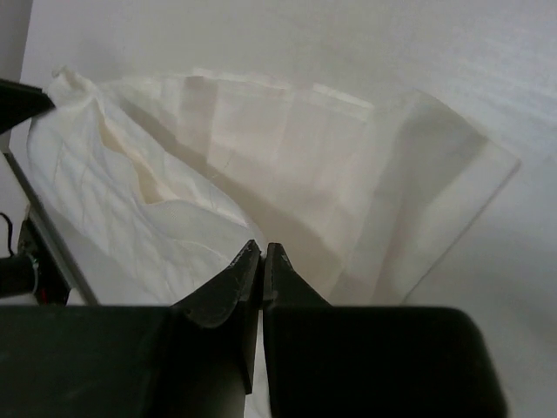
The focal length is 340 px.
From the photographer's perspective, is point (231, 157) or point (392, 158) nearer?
point (392, 158)

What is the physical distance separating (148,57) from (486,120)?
13.05 inches

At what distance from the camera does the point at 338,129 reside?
225 mm

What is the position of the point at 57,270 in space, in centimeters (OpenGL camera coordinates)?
(-32.6, -8.4, -50.3)

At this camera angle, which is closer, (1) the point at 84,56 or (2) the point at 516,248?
(2) the point at 516,248

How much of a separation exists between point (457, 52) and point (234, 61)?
173mm

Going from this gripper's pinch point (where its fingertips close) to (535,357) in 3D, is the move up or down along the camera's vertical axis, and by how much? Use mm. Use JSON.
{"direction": "down", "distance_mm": 55}

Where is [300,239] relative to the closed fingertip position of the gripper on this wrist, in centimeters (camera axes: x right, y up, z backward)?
(2.1, -0.1, -8.1)

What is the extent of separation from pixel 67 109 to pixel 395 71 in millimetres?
272

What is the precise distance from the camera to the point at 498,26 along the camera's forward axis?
17.6 cm

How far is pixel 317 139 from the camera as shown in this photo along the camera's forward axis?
23.2cm

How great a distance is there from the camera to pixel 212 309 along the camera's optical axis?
79 mm

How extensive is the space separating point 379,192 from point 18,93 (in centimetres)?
32.4

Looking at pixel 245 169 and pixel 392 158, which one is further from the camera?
pixel 245 169

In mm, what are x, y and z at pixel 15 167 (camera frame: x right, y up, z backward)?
(-477, 83, -615)

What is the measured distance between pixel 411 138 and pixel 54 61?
21.37 inches

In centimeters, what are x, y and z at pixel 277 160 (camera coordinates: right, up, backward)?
(-0.1, 3.8, -24.8)

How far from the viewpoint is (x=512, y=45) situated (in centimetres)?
17.2

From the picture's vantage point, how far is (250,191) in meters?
0.259

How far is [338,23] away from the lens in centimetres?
22.9

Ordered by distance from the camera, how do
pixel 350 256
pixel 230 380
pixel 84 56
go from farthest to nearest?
pixel 84 56
pixel 350 256
pixel 230 380

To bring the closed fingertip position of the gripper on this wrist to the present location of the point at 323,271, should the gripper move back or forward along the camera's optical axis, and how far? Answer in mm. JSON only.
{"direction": "forward", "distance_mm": 70}

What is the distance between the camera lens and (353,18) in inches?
8.78

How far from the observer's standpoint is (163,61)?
34.7 cm

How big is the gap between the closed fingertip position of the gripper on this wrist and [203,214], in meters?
0.088

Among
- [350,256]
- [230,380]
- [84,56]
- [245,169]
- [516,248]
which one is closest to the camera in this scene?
[230,380]
